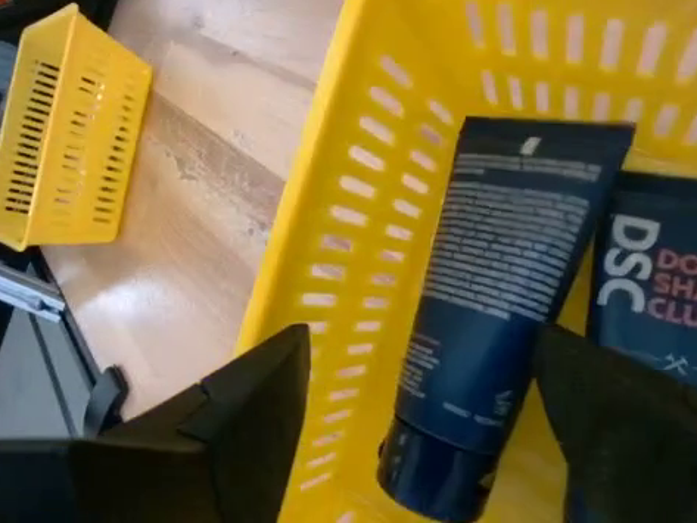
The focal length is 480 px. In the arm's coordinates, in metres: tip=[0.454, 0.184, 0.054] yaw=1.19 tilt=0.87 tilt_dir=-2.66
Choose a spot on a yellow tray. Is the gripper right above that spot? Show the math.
Yellow tray: pixel (78, 95)
Spot straight below the gripper: (454, 341)
Error right in the picture: about -0.249 m
Error up in the picture: about 0.148 m
Picture right, in the arm's axes = (cos(yaw), sin(yaw)) = (cos(1.19), sin(1.19)) = (0.372, 0.928)
Picture up, in the arm's axes = (-sin(yaw), cos(yaw)) = (-0.928, 0.372)
Move = error right * picture right + error up * picture up = -0.249 * (0.372, 0.928) + 0.148 * (-0.928, 0.372) = (-0.230, -0.176) m
Target = tip + move = (0.454, 0.184) + (-0.230, -0.176) = (0.224, 0.008) m
Distance to move = sqrt((-0.230)^2 + (-0.176)^2) = 0.290 m
Lined up (within 0.02 m)? 0.290 >= 0.02, so no
